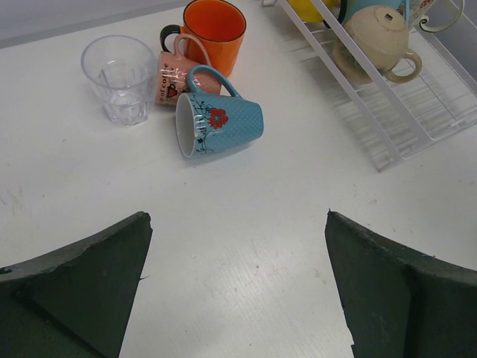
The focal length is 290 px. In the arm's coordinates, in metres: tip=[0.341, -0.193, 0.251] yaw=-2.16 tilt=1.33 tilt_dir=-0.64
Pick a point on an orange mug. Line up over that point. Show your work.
Orange mug: at (214, 22)
Where the gripper would land: (199, 277)
Offset right in the image ≈ -0.008 m (measured in the arm's xy plane; from this camera angle, the point appears right of the landing spot)
Offset up in the image ≈ 0.364 m
Image right, in the arm's axes = (cos(yaw), sin(yaw)) = (cos(-2.16), sin(-2.16)) = (-0.556, -0.831)
Image up, in the arm's axes = (-sin(yaw), cos(yaw)) = (0.831, -0.556)
Move = offset right × image right + offset up × image up = -0.008 × (-0.556, -0.831) + 0.364 × (0.831, -0.556) = (0.307, -0.196) m
Goal = tip + move = (0.341, -0.193) + (0.307, -0.196) = (0.648, -0.389) m
Length of the move = √(0.307² + (-0.196)²) = 0.364 m
Already lined up (within 0.02 m)? 0.364 ≥ 0.02, so no
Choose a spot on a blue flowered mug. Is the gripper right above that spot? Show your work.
Blue flowered mug: at (214, 123)
Where the gripper would land: (199, 277)
Offset right in the image ≈ 0.000 m
Offset up in the image ≈ 0.166 m
Image right, in the arm's axes = (cos(yaw), sin(yaw)) = (cos(-2.16), sin(-2.16)) = (-0.556, -0.831)
Image up, in the arm's axes = (-sin(yaw), cos(yaw)) = (0.831, -0.556)
Move = offset right × image right + offset up × image up = 0.000 × (-0.556, -0.831) + 0.166 × (0.831, -0.556) = (0.138, -0.092) m
Goal = tip + move = (0.341, -0.193) + (0.138, -0.092) = (0.479, -0.285) m
Length of the move = √(0.138² + (-0.092)²) = 0.166 m
Lined up (within 0.02 m)? 0.166 ≥ 0.02, so no
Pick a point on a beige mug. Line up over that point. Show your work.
Beige mug: at (376, 27)
Where the gripper would land: (199, 277)
Offset right in the image ≈ 0.210 m
Offset up in the image ≈ 0.319 m
Image right, in the arm's axes = (cos(yaw), sin(yaw)) = (cos(-2.16), sin(-2.16)) = (-0.556, -0.831)
Image up, in the arm's axes = (-sin(yaw), cos(yaw)) = (0.831, -0.556)
Move = offset right × image right + offset up × image up = 0.210 × (-0.556, -0.831) + 0.319 × (0.831, -0.556) = (0.148, -0.352) m
Goal = tip + move = (0.341, -0.193) + (0.148, -0.352) = (0.489, -0.545) m
Length of the move = √(0.148² + (-0.352)²) = 0.382 m
Already lined up (within 0.02 m)? 0.382 ≥ 0.02, so no
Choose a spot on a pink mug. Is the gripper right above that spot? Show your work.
Pink mug: at (174, 65)
Where the gripper would land: (199, 277)
Offset right in the image ≈ -0.056 m
Offset up in the image ≈ 0.253 m
Image right, in the arm's axes = (cos(yaw), sin(yaw)) = (cos(-2.16), sin(-2.16)) = (-0.556, -0.831)
Image up, in the arm's axes = (-sin(yaw), cos(yaw)) = (0.831, -0.556)
Move = offset right × image right + offset up × image up = -0.056 × (-0.556, -0.831) + 0.253 × (0.831, -0.556) = (0.241, -0.094) m
Goal = tip + move = (0.341, -0.193) + (0.241, -0.094) = (0.582, -0.287) m
Length of the move = √(0.241² + (-0.094)²) = 0.259 m
Lined up (within 0.02 m)? 0.259 ≥ 0.02, so no
